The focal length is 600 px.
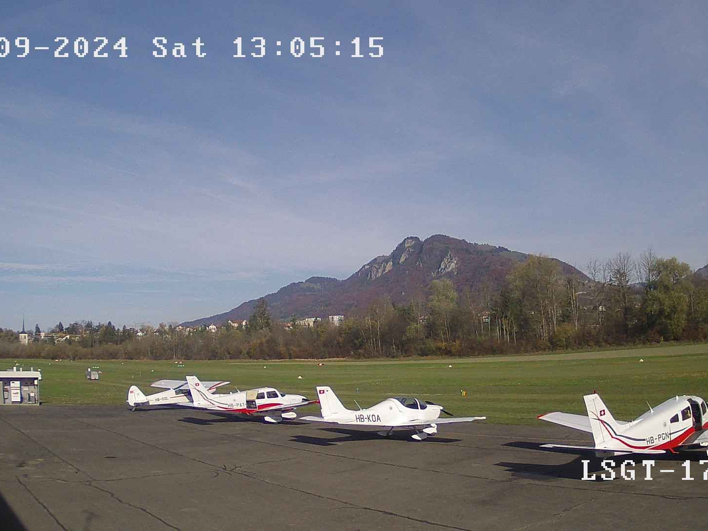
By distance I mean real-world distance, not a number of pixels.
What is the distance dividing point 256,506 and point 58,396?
158 ft

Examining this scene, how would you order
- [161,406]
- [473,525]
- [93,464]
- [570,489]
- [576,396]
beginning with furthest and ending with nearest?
[161,406]
[576,396]
[93,464]
[570,489]
[473,525]

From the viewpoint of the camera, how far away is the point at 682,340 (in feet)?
251

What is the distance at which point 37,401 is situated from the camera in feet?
155

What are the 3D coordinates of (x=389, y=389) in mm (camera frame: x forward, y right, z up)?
(48569, 2857, -10052)

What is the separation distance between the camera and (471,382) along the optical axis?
49.9 metres

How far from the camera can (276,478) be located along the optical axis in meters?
16.4

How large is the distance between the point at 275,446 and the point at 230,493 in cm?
777

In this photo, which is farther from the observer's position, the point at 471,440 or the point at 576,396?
the point at 576,396

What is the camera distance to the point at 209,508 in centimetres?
1324

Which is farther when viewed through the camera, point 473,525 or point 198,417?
point 198,417

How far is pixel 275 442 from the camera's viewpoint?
23352 millimetres

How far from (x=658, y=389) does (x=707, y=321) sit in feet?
169

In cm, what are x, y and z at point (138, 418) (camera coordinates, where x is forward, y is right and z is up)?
(3456, -1227, -874)

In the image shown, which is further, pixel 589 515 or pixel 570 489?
pixel 570 489

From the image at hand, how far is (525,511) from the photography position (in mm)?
11878

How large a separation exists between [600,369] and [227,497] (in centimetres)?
4684

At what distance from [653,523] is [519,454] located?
796cm

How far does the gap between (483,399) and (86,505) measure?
87.4 feet

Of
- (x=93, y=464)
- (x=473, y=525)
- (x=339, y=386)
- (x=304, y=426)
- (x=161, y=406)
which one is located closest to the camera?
(x=473, y=525)

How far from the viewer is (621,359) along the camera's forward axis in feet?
209

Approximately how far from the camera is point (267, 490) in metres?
14.9

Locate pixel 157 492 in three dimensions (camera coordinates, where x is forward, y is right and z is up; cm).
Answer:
(1491, -483, -560)
